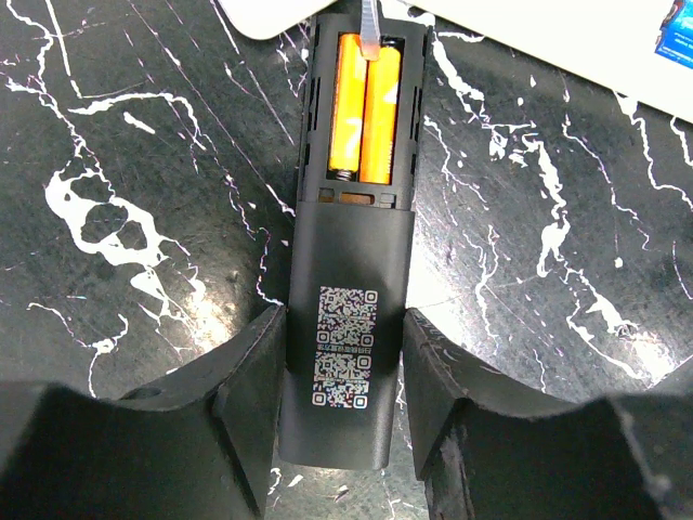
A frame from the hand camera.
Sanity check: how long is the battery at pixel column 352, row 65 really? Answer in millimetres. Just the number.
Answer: 45
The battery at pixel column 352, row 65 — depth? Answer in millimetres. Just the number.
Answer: 131
